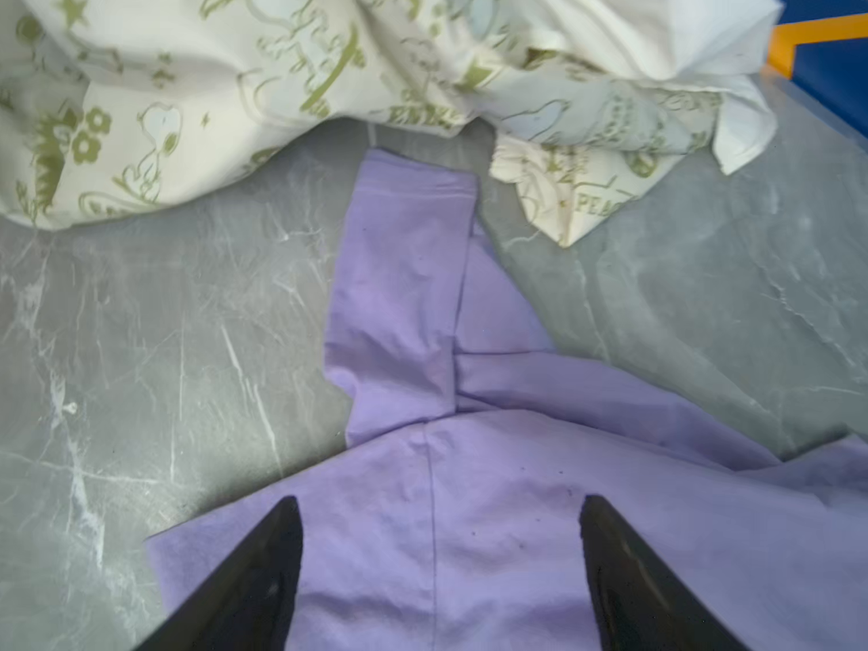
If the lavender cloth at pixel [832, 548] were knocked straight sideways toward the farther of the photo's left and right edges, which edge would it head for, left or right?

left

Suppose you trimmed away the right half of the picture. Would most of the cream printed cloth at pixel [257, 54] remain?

yes

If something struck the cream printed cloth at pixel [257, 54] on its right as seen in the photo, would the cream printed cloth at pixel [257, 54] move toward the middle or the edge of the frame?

the edge

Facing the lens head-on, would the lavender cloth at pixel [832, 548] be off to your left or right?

left

